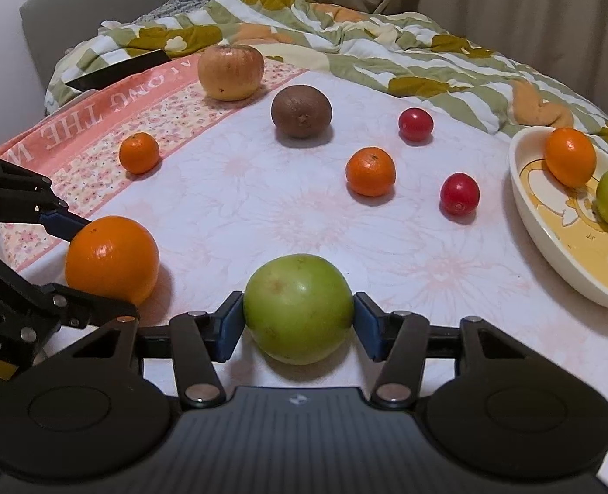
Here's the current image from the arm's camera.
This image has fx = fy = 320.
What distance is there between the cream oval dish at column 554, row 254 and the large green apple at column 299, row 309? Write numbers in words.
Seven inches
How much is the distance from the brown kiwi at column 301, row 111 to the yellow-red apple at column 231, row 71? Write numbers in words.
Four inches
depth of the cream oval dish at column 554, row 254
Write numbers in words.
Six inches
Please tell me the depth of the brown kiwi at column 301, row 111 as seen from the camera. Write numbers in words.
Ten inches
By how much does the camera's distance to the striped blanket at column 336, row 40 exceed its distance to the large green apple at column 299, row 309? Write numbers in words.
Twenty-nine inches
